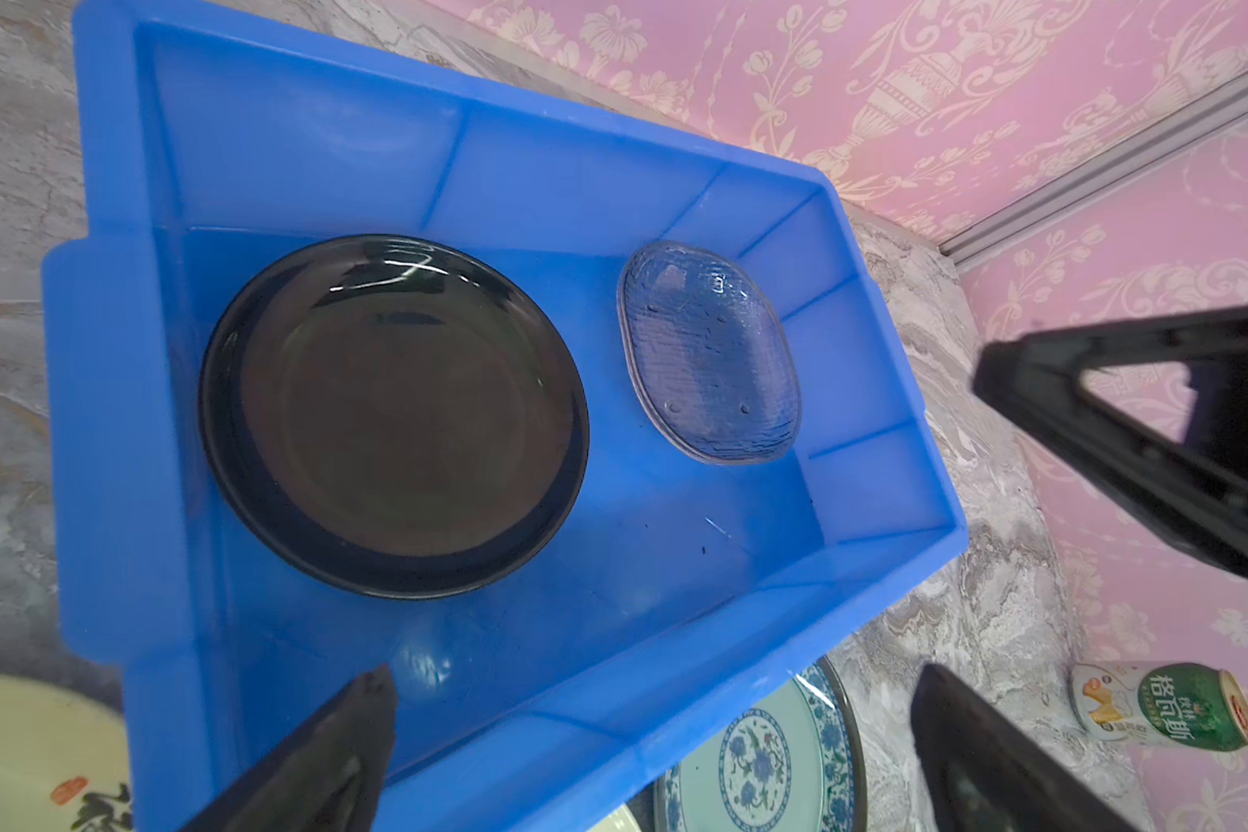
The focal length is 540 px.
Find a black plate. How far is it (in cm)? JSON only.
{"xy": [393, 417], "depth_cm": 22.3}
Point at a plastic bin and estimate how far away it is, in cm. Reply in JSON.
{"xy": [92, 417], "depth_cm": 11.6}
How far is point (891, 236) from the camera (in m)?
0.64
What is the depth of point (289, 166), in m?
0.21
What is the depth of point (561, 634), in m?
0.25
